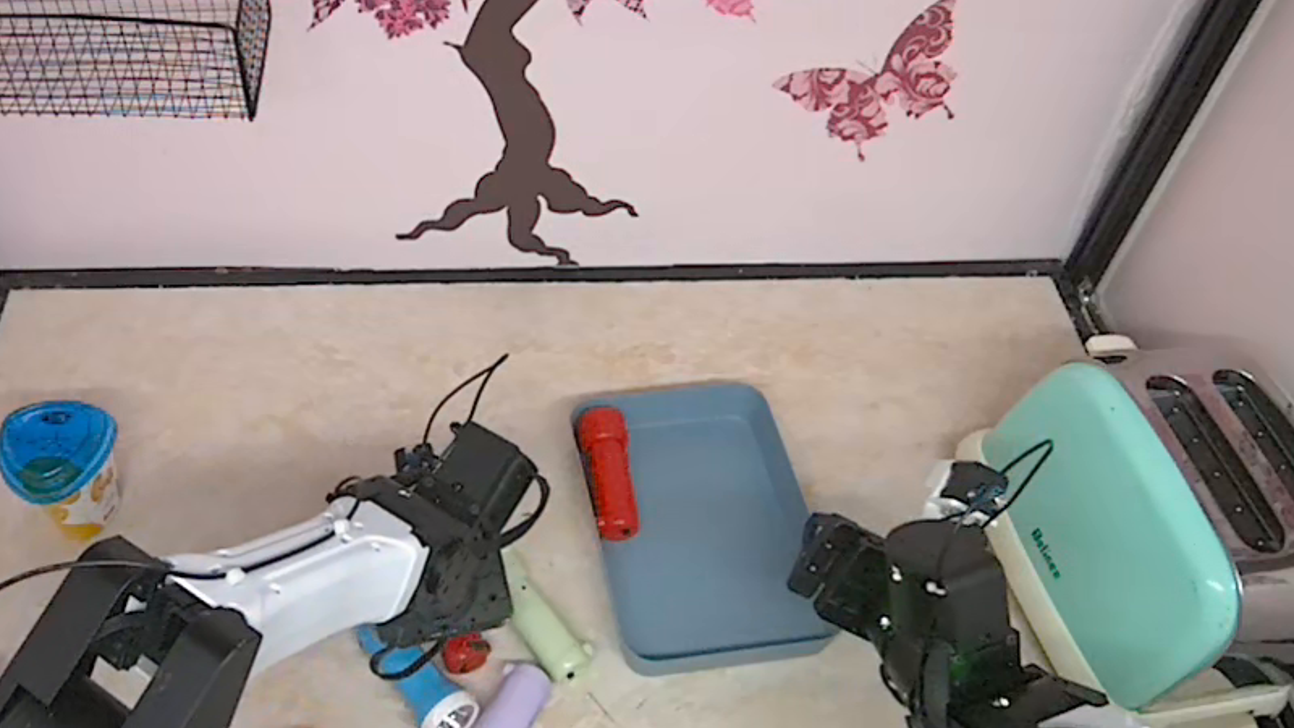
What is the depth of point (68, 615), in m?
0.53
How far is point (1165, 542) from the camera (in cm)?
81.6
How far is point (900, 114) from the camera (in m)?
1.16
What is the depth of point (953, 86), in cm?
113.7
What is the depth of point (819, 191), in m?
1.21
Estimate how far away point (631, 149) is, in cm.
119.0
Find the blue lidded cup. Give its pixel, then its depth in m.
(60, 457), 0.957 m
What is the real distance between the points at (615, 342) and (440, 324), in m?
0.18
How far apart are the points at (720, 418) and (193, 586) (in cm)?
67.7
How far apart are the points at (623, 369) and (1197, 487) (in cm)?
50.3
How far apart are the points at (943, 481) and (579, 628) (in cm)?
31.7
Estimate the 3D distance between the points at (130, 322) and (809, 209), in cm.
71.9
